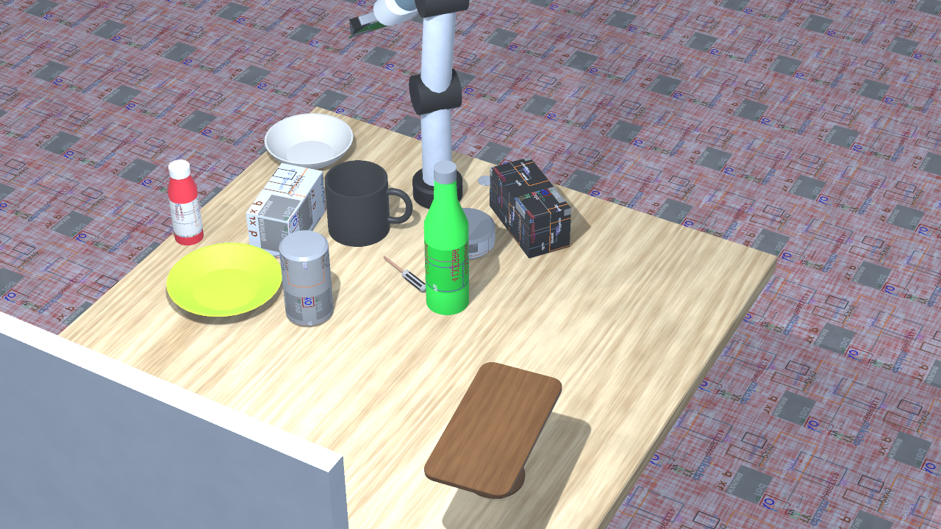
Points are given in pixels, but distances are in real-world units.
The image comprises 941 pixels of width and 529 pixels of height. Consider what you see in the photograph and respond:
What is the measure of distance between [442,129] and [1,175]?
1.604 meters

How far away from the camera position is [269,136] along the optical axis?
2.540m

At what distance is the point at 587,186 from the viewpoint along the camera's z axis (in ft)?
11.743

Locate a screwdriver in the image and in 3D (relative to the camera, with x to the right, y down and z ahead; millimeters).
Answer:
(409, 277), at (-85, 18, 2304)

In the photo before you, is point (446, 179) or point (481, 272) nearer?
point (446, 179)

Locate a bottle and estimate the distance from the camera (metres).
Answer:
(446, 245), 2.180 metres

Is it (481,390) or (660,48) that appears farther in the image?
(660,48)

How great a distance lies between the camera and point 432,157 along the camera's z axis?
2.398 m

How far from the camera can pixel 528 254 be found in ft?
7.710

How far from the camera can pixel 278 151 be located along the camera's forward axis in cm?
254.1

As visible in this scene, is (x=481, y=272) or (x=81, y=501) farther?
(x=481, y=272)

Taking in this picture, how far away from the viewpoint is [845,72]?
3.926 metres

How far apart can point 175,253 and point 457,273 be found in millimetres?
438

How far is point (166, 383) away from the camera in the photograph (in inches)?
50.93

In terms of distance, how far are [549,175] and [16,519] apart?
221.8 centimetres

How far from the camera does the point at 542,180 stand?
2377 millimetres

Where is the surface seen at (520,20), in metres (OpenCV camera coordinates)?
(0.127, -0.616, 4.121)

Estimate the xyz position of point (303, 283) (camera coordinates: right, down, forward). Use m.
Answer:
(-0.223, 0.026, 2.189)

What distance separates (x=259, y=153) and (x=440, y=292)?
1541 millimetres
